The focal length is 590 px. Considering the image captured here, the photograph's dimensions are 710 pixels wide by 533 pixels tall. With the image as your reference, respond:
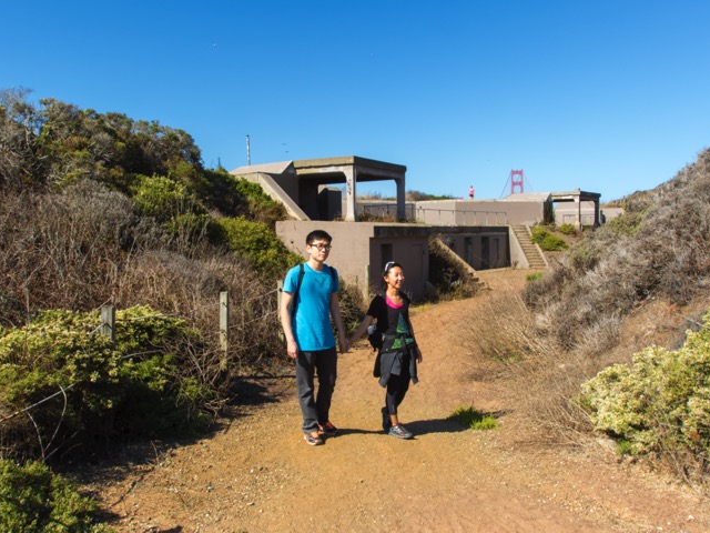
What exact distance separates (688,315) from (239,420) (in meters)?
5.19

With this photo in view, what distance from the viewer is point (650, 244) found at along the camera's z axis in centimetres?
849

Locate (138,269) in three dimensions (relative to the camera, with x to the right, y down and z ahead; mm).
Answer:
(-3104, 40, 8475)

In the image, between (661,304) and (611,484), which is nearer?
(611,484)

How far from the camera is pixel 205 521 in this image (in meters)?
3.78

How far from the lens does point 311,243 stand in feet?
16.1

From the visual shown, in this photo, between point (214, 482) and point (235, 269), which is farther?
point (235, 269)

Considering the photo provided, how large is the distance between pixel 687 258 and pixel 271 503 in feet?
20.9

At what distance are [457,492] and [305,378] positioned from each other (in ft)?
4.87

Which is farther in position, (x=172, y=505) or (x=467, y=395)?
(x=467, y=395)

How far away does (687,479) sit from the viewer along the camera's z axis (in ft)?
13.5

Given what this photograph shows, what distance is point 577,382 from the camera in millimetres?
5784

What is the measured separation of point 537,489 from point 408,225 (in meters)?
13.7

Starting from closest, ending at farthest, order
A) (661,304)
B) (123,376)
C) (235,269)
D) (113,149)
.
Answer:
(123,376)
(661,304)
(235,269)
(113,149)

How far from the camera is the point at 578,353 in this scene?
7.24 meters

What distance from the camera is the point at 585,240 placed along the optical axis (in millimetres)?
11115

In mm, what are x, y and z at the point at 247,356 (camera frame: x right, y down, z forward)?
(-1501, 1268, 8288)

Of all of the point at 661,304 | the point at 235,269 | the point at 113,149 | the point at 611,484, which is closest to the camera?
the point at 611,484

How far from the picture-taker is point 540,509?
4.03 meters

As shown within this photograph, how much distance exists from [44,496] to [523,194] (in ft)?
128

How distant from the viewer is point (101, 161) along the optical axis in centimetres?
1549

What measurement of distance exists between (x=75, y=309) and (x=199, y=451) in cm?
363

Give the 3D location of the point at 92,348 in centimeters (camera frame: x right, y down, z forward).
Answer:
(-217, 68, 490)
